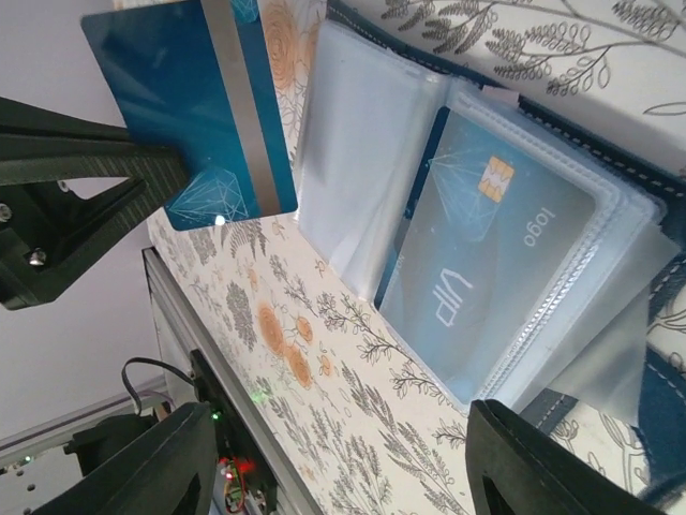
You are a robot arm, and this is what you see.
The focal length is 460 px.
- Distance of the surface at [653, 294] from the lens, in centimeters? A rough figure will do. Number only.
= 11
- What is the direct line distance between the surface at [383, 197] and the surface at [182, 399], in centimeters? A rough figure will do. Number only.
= 63
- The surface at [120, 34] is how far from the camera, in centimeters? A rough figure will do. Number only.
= 14
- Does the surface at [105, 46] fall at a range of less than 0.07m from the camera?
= no
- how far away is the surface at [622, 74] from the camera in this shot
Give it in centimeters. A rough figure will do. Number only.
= 11
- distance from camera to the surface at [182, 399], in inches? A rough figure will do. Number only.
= 27
